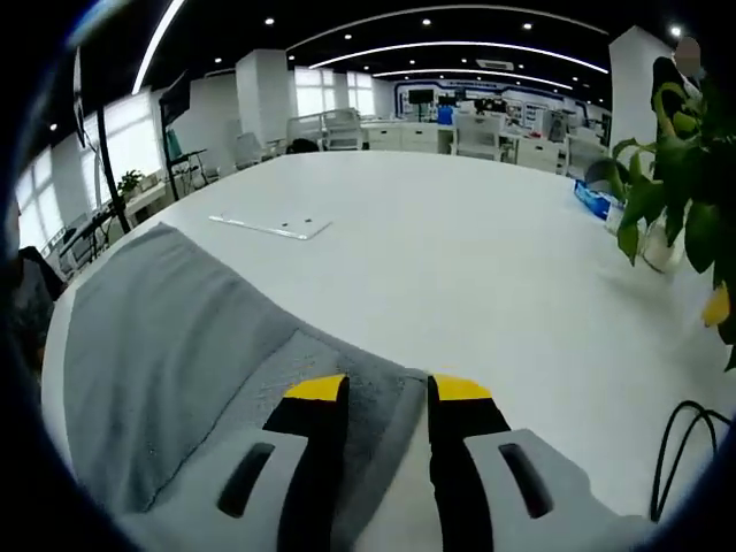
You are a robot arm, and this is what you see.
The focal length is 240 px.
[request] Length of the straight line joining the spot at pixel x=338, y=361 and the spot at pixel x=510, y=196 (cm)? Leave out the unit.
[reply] 41.7
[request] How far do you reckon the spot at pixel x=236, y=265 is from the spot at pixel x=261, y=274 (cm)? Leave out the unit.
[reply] 5.0
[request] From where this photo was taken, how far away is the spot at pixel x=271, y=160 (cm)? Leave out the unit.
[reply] 97.4
